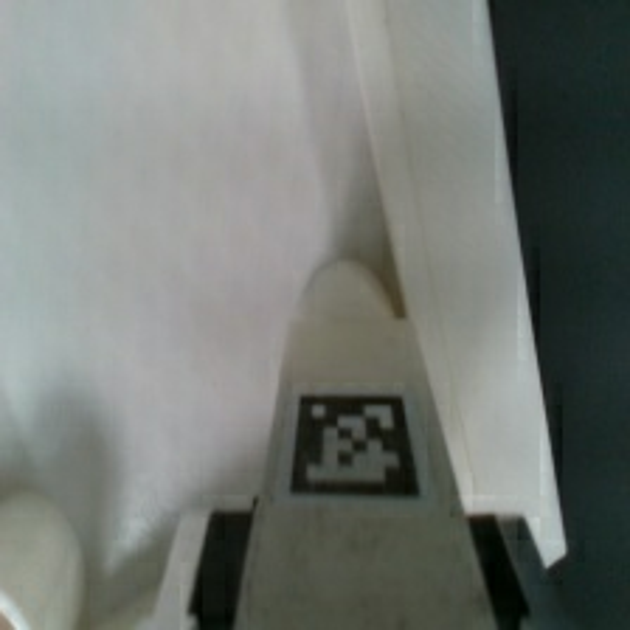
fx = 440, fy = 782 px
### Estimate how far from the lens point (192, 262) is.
Roughly 5.2 in from the viewpoint.

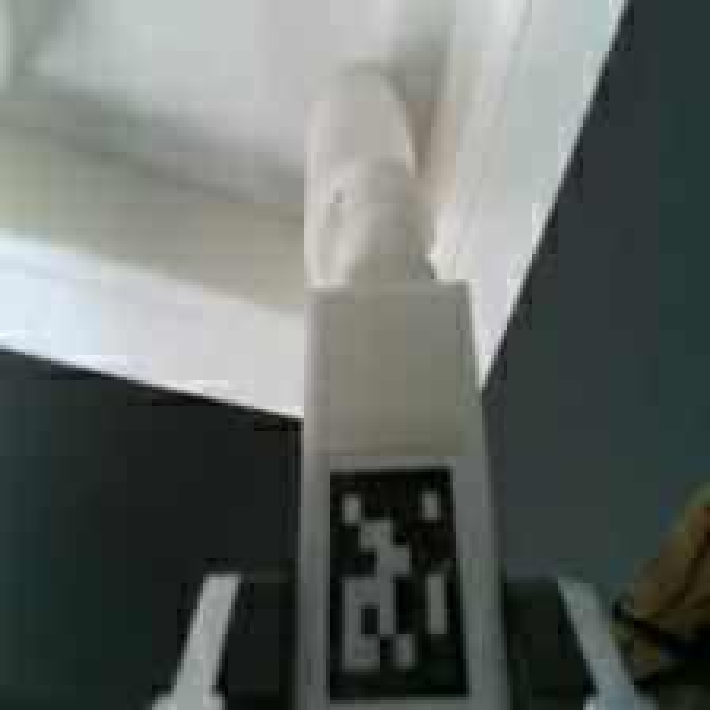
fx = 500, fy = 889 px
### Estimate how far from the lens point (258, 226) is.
Roughly 6.3 in from the viewpoint.

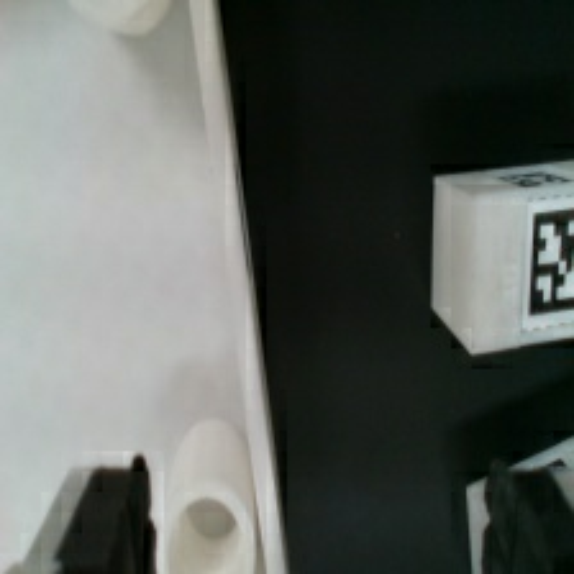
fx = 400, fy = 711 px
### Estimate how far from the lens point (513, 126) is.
Roughly 6.2 in from the viewpoint.

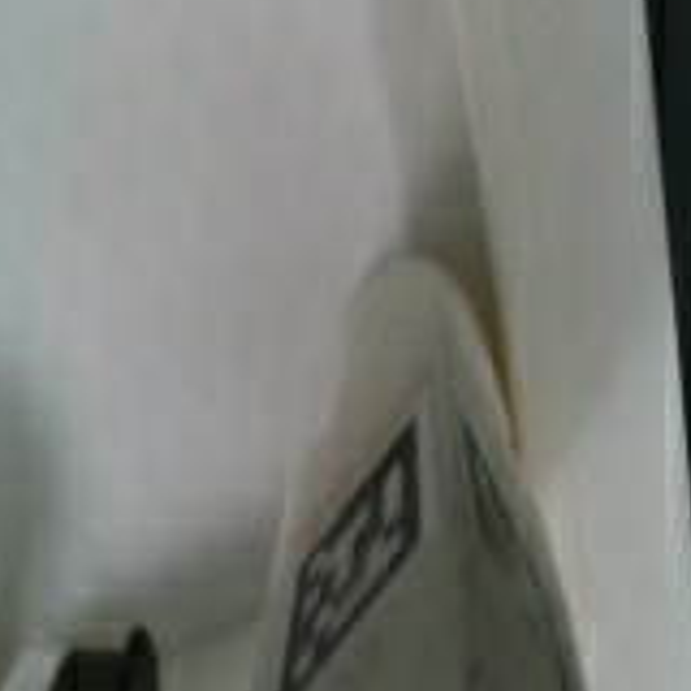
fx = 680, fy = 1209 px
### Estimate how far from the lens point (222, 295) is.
Roughly 5.6 in from the viewpoint.

